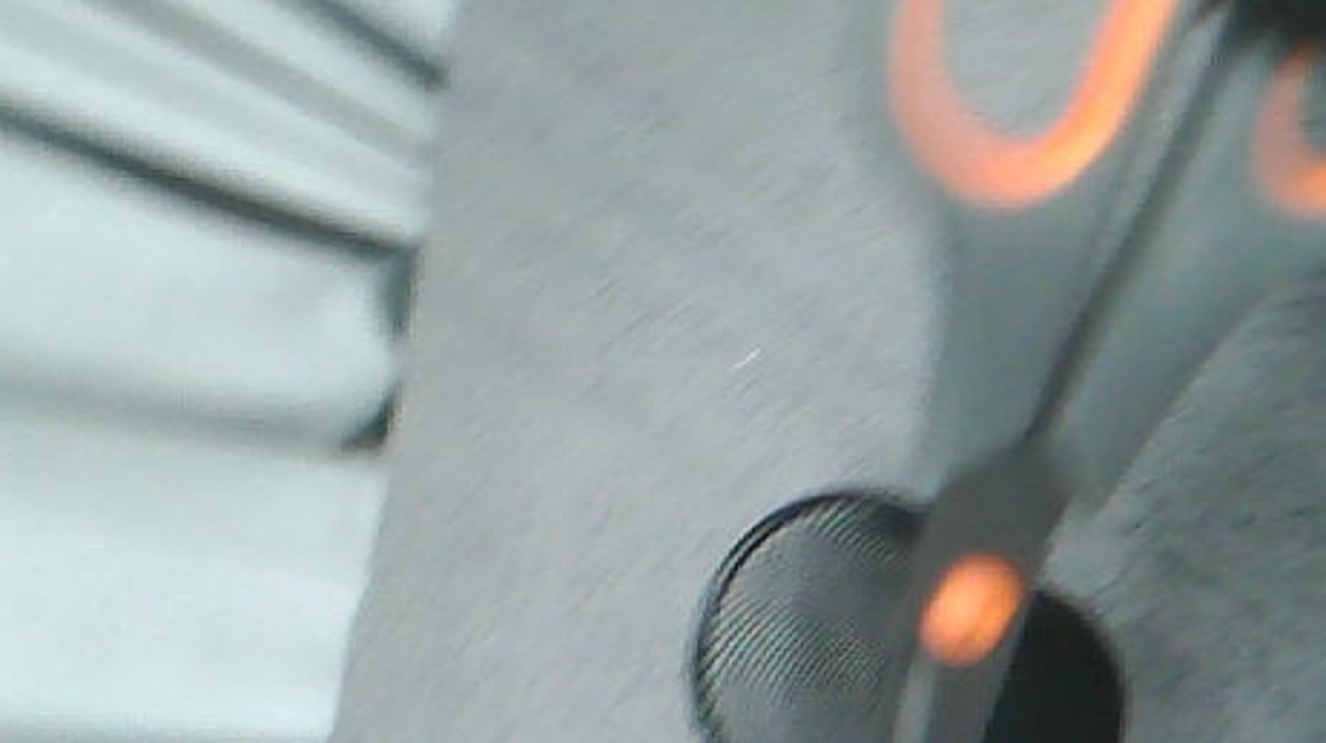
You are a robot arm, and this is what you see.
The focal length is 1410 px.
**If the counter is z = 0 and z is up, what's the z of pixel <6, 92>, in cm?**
roughly 16.9 cm

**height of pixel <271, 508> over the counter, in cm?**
roughly 4.6 cm

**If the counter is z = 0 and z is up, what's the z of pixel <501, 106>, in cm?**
roughly 0.0 cm

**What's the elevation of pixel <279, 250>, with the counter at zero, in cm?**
roughly 4.1 cm

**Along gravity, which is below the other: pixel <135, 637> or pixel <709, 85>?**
pixel <709, 85>

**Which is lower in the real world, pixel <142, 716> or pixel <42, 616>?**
pixel <142, 716>

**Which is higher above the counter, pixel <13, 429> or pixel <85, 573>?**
pixel <13, 429>

